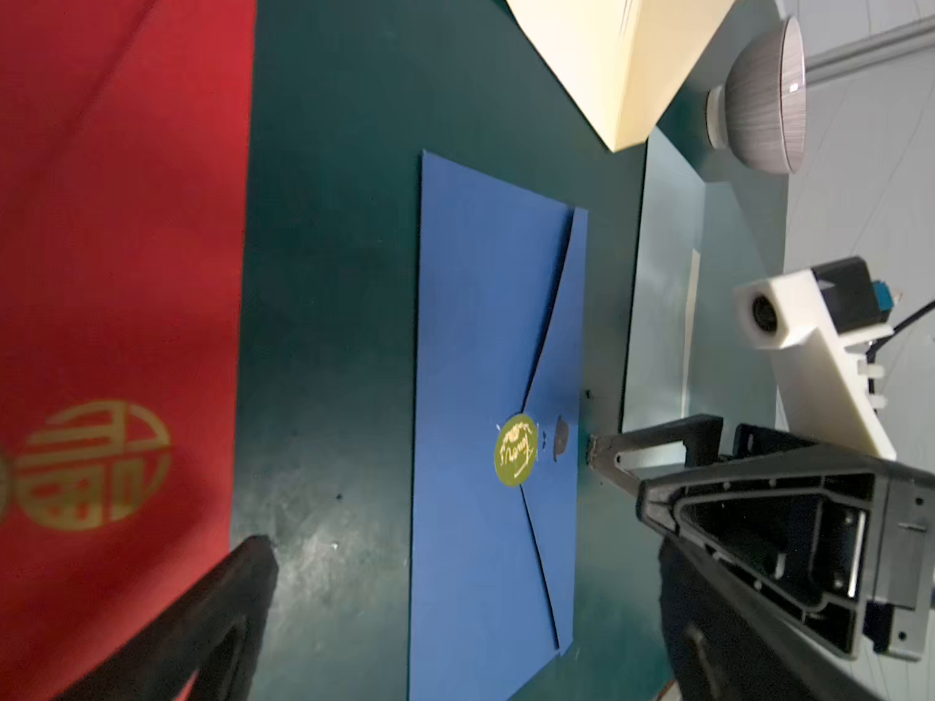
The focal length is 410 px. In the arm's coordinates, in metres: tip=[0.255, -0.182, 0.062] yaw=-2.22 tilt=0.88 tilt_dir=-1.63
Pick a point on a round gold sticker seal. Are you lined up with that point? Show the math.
Round gold sticker seal: at (516, 451)
Going straight down, the gripper lands at: (354, 492)
Gap right in the image ≈ 0.080 m
Gap up in the image ≈ -0.005 m, after correcting for the viewing angle (in raw pixels, the point is above the landing spot)
Image right, in the arm's axes = (cos(yaw), sin(yaw)) = (cos(-2.22), sin(-2.22)) = (-0.605, -0.797)
Image up, in the arm's axes = (-sin(yaw), cos(yaw)) = (0.797, -0.605)
Move = gap right * image right + gap up * image up = 0.080 * (-0.605, -0.797) + (-0.005) * (0.797, -0.605) = (-0.052, -0.061) m
Target = tip + move = (0.255, -0.182) + (-0.052, -0.061) = (0.203, -0.243) m
Length of the move = sqrt((-0.052)^2 + (-0.061)^2) = 0.080 m
Lined up (within 0.02 m)? 0.080 >= 0.02, so no
